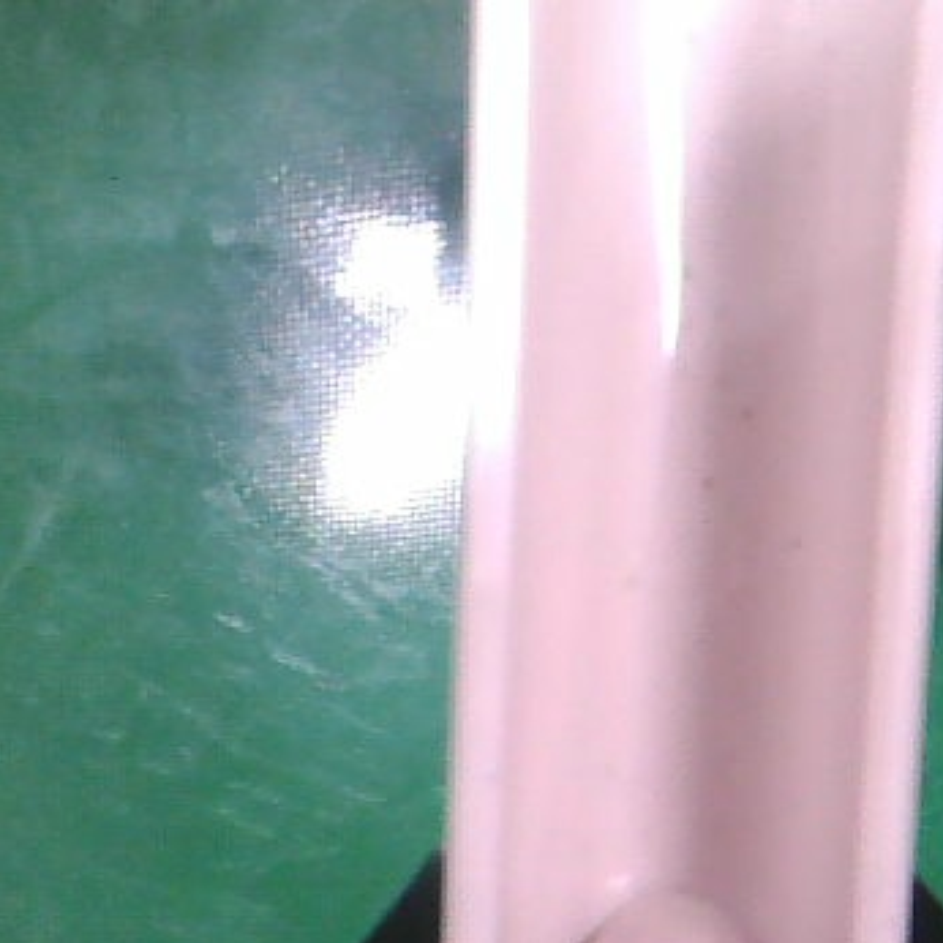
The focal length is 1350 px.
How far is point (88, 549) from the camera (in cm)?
19.4
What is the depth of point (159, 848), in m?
0.217
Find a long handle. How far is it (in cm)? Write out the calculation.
Location: (720, 183)
Opposite edges: (461, 645), (924, 661)
Apparent size = √((924 − 461)² + (661 − 645)²) = 463 px
Actual size ≈ 3.3 cm
Distance = focal length × actual size / apparent size = 1350 × 3.3 / 463 = 9.6 cm
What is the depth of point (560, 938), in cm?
9.6
